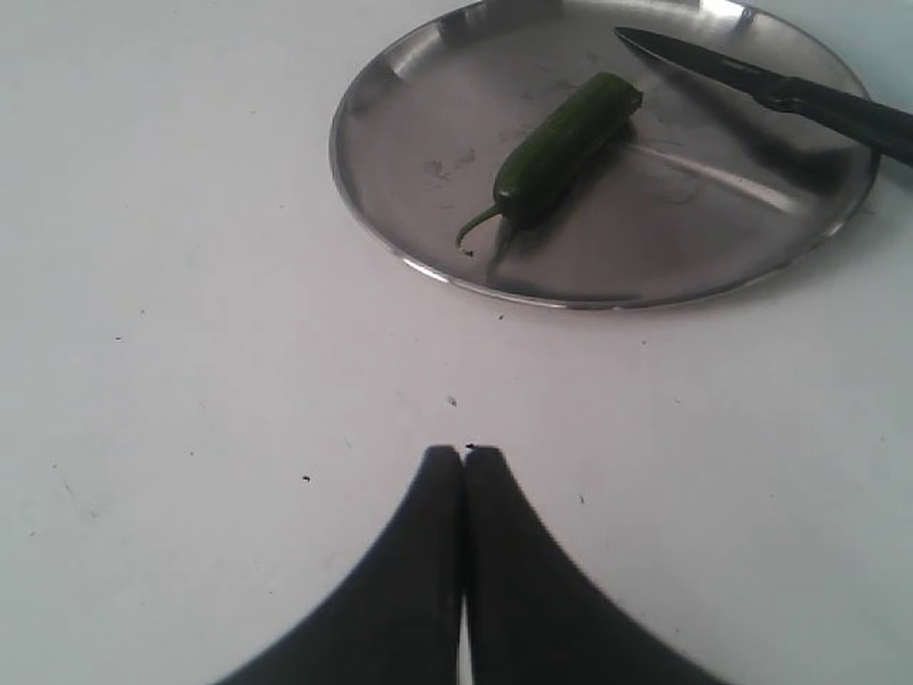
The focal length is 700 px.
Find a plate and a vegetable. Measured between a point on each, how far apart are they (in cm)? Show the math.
Plate: pixel (718, 189), depth: about 33.0 cm
Vegetable: pixel (539, 170), depth: about 31.9 cm
Gap in the image plane: about 8.5 cm
Depth gap = 33.0 - 31.9 = 1.1 cm
Straight-line distance = sqrt(gap in the image plane^2 + depth gap^2) = sqrt(8.5^2 + 1.1^2) = 8.6 cm
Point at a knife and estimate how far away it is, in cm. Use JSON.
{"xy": [879, 127], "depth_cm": 30.2}
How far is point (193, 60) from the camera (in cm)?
48.1
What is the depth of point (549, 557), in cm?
8.3
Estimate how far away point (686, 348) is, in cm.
27.4
